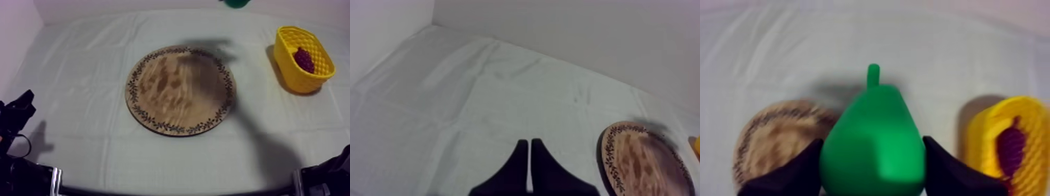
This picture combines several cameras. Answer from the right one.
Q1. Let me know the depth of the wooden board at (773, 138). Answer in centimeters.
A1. The depth is 34.8 cm.

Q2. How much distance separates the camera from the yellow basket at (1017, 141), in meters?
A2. Depth: 0.332 m.

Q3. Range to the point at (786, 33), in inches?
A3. Roughly 15.1 in from the viewpoint.

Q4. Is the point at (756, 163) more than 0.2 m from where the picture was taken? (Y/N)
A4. Y

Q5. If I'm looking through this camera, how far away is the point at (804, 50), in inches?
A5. About 15.0 in from the camera.

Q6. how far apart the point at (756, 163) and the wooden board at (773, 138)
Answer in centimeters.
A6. The distance is about 7.0 cm.

